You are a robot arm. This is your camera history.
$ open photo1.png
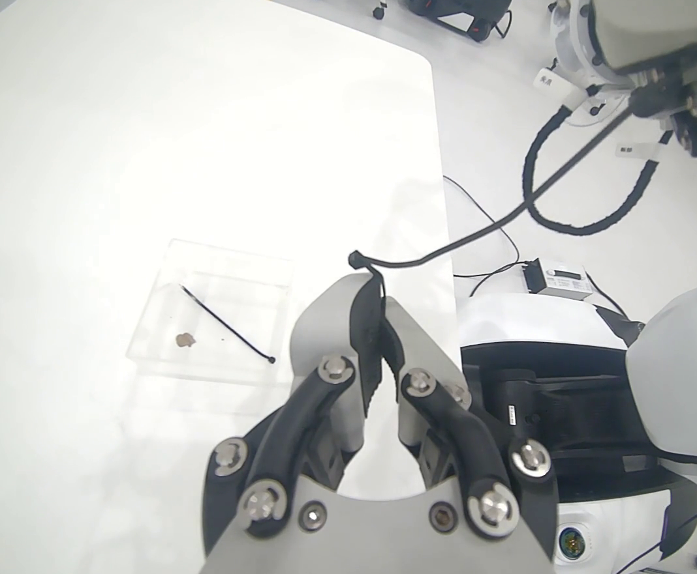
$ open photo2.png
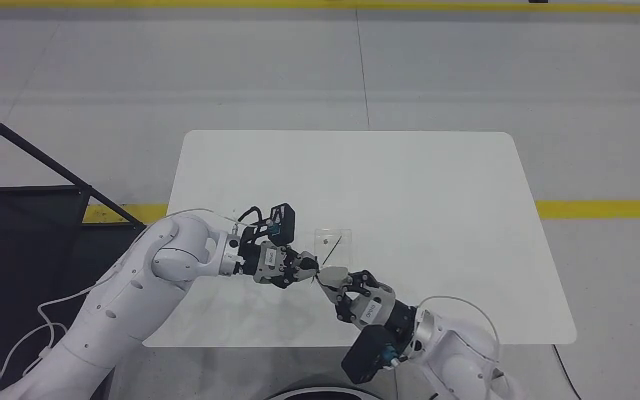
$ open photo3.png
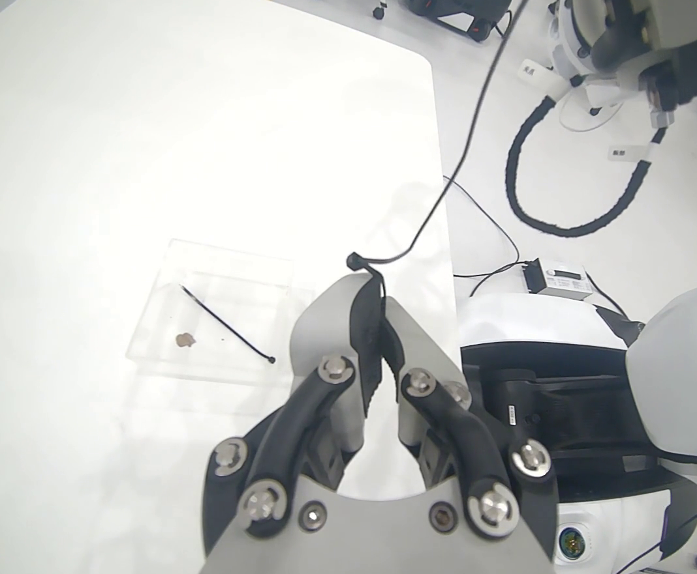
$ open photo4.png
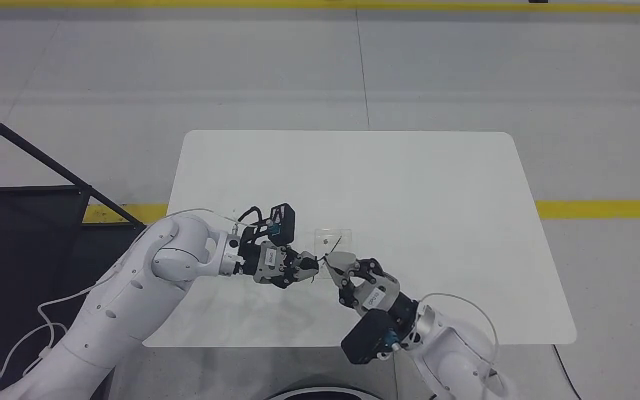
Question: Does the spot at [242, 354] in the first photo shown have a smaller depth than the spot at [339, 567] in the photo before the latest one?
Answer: No

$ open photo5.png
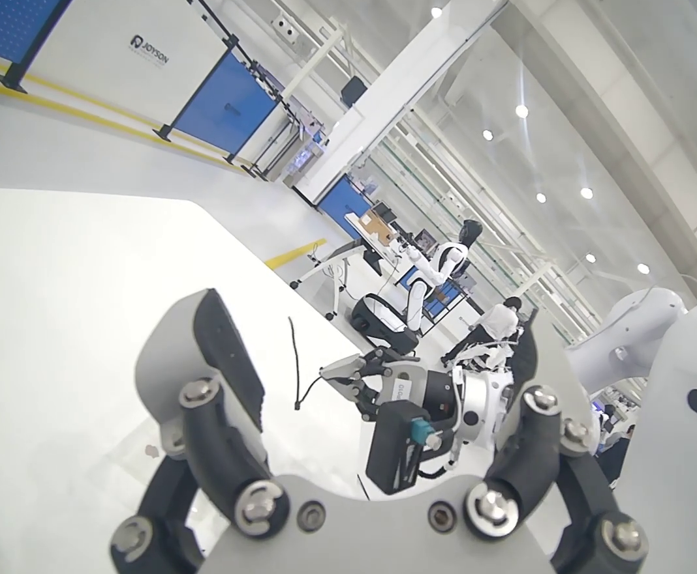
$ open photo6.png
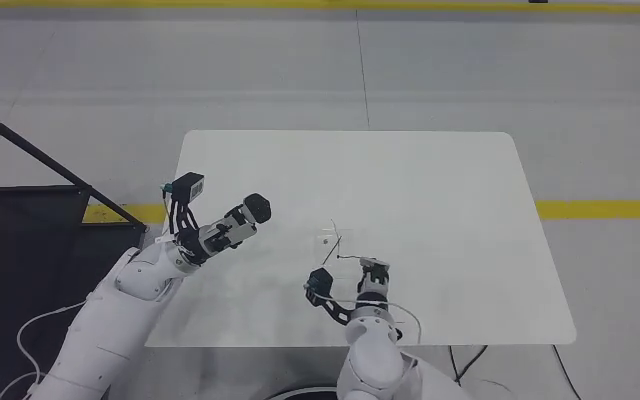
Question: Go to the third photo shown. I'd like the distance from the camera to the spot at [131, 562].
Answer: 18.5 centimetres

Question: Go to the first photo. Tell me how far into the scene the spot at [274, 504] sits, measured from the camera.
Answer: 6.0 centimetres

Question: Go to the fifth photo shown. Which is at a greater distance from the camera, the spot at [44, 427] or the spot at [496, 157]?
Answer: The spot at [496, 157]

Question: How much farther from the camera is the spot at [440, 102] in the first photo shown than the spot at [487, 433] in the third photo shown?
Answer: 160.3 centimetres

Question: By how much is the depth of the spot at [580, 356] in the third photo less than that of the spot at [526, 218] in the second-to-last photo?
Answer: 448.3 centimetres

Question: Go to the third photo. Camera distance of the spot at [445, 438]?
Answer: 7.4 centimetres

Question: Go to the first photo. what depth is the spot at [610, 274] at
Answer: 136.3 centimetres

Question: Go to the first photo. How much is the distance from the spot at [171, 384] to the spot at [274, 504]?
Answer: 21.5 centimetres

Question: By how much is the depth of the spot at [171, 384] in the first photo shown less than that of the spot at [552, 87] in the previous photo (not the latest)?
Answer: 338.9 centimetres

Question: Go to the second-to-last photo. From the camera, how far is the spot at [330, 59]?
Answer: 492.1 centimetres

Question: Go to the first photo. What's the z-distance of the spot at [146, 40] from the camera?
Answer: 40.0 centimetres

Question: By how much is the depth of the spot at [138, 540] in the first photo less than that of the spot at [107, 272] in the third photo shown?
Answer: 7.3 centimetres

